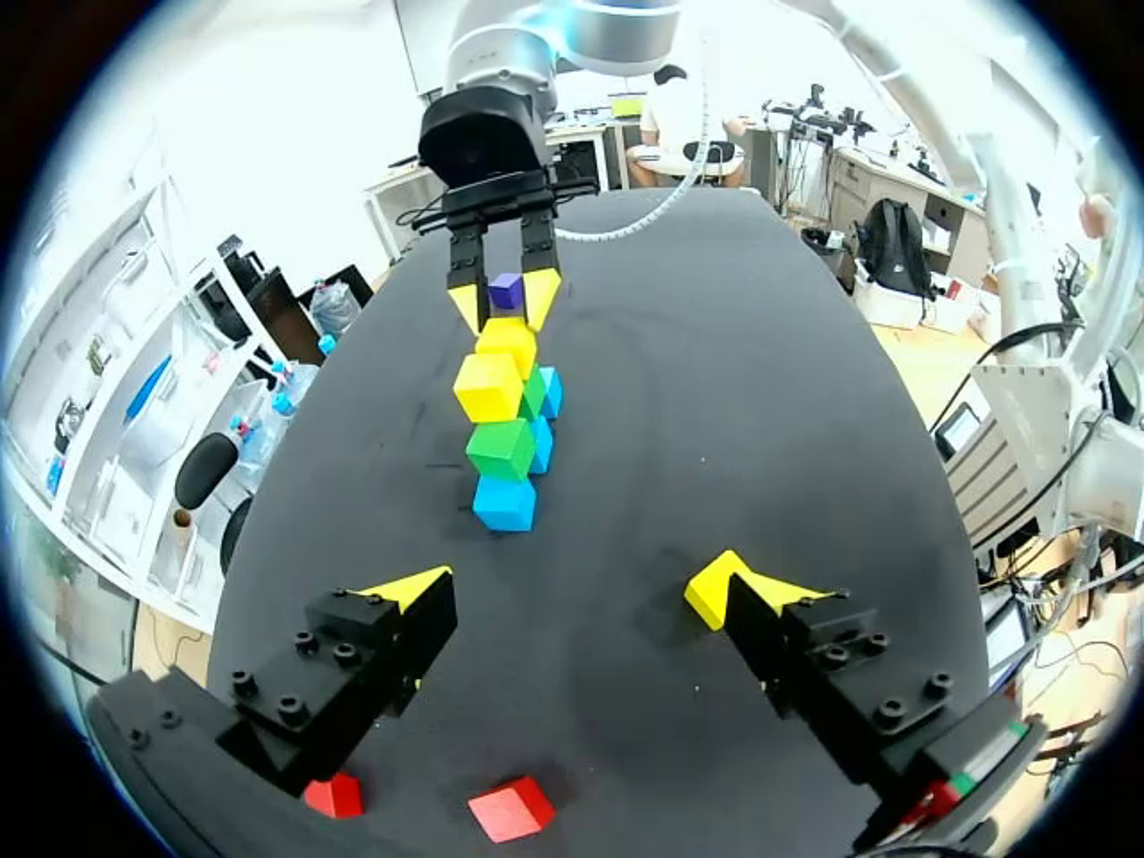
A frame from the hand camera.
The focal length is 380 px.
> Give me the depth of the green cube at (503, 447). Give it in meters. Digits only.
0.21
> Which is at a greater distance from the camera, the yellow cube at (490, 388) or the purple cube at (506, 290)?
purple cube
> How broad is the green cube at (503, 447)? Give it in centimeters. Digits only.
4
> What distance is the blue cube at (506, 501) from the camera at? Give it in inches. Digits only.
9
